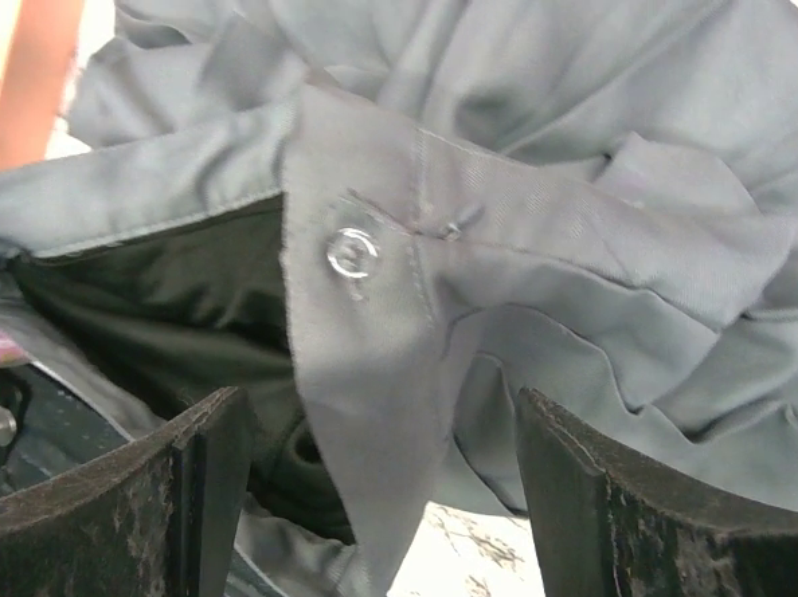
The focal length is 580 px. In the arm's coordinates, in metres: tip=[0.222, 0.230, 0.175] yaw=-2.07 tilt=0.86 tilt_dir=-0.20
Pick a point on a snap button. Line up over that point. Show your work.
Snap button: at (353, 251)
Spot straight below the gripper: (408, 386)
Error right in the image ≈ -0.013 m
Error up in the image ≈ 0.038 m
Image right, in the arm's axes = (cos(yaw), sin(yaw)) = (cos(-2.07), sin(-2.07)) = (-0.479, -0.878)
Image up, in the arm's axes = (-sin(yaw), cos(yaw)) = (0.878, -0.479)
Move = error right × image right + error up × image up = -0.013 × (-0.479, -0.878) + 0.038 × (0.878, -0.479) = (0.040, -0.007) m
Goal = tip + move = (0.222, 0.230) + (0.040, -0.007) = (0.262, 0.223) m
Length of the move = √(0.040² + (-0.007)²) = 0.041 m
Lined up before moving (within 0.02 m)? 0.041 ≥ 0.02, so no
